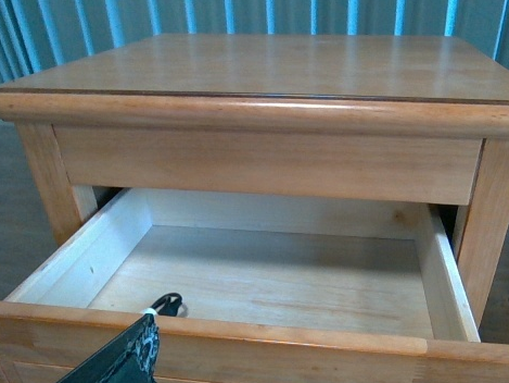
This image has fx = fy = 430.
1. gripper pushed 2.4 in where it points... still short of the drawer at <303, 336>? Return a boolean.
true
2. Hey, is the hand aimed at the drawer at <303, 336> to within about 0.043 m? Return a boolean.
false
